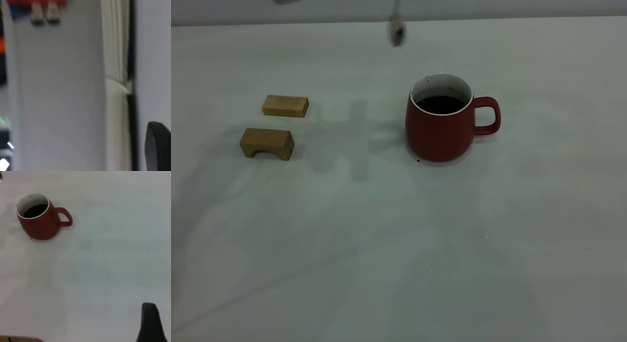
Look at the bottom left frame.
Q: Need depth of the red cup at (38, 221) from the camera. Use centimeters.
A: 50.5 cm
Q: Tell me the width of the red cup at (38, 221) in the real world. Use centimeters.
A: 9.4 cm
